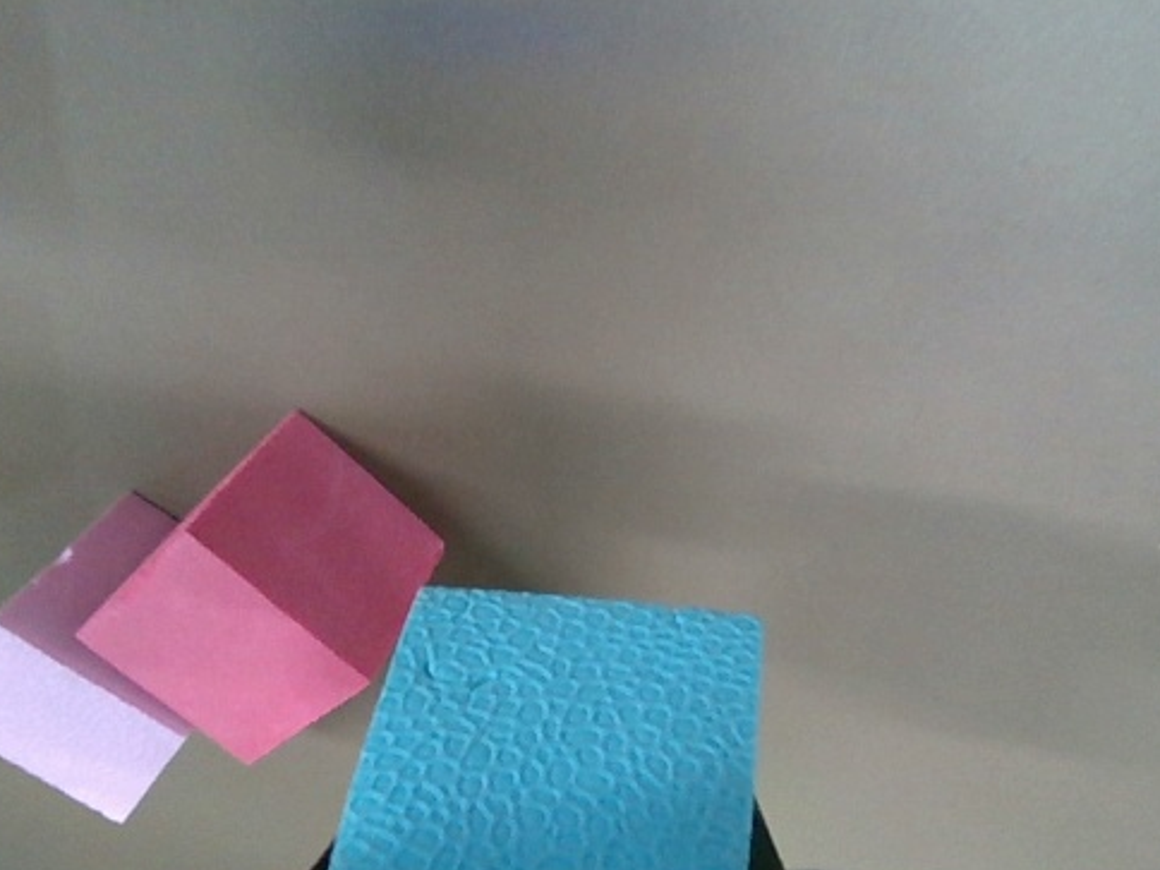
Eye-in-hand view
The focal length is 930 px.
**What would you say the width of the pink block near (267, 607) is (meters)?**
Approximately 0.082 meters

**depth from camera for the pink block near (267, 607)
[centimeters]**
Approximately 22.4 centimeters

